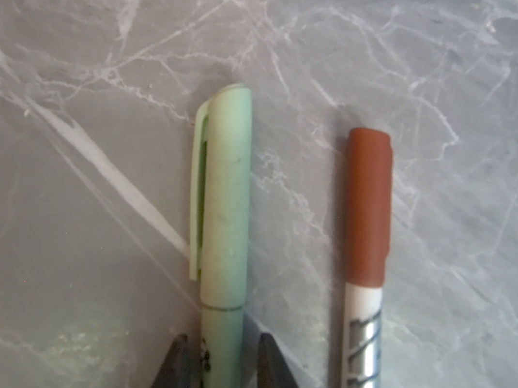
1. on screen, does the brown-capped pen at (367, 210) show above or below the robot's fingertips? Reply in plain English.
In the frame, the brown-capped pen at (367, 210) is above the robot's fingertips.
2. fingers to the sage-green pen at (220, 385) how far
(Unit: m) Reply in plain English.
Distance from the claw tips to the sage-green pen at (220, 385) is estimated at 0.010 metres.
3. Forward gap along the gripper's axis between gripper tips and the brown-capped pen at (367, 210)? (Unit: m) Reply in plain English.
The along-axis distance from the fingertips to the brown-capped pen at (367, 210) works out to 0.015 metres.
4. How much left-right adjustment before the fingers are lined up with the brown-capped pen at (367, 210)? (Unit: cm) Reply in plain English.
Measured left/right from the fingertips, the brown-capped pen at (367, 210) sits 4.0 centimetres right.
